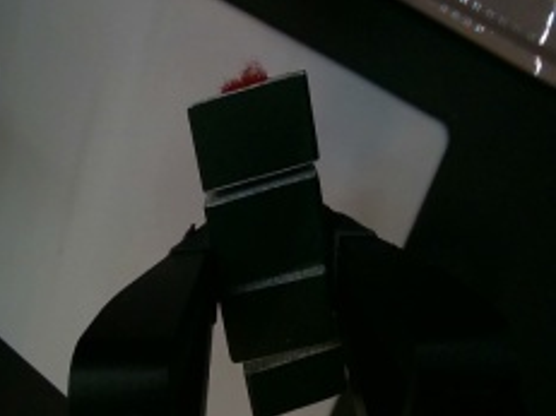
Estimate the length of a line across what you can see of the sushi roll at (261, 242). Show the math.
True span ≈ 3.3 cm
Edge pixels: (213, 251), (324, 232)
Span in the image = √((324 - 213)² + (251 - 232)²) = 113 px
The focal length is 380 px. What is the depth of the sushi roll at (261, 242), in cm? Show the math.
Distance = focal length × true span / span in the image = 380 × 3.3 / 113 = 11.1 cm
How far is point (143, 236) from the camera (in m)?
0.291
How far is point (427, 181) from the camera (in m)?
0.220
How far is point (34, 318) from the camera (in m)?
0.338
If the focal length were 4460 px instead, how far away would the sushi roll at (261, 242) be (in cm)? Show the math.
Distance = focal length × true span / span in the image = 4460 × 3.3 / 113 = 130.2 cm
